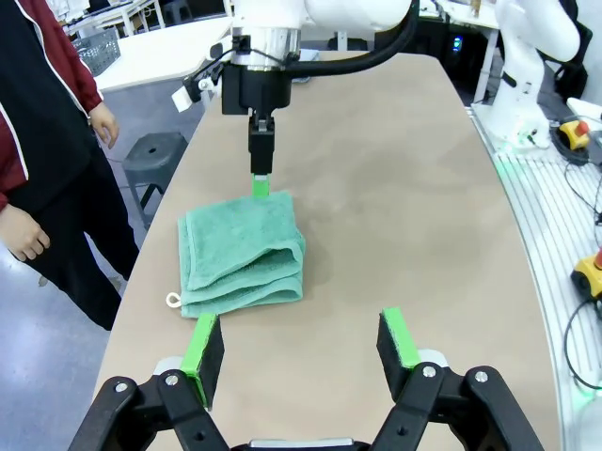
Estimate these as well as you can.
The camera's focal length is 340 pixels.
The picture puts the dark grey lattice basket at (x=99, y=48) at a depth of 1003 millimeters.
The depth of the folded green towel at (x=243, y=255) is 449 millimeters.
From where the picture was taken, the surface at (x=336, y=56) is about 871 millimeters away.
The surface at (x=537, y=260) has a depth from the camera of 587 millimeters.
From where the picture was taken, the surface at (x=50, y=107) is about 557 millimeters away.
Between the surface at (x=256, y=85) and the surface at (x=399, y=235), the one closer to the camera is the surface at (x=256, y=85).
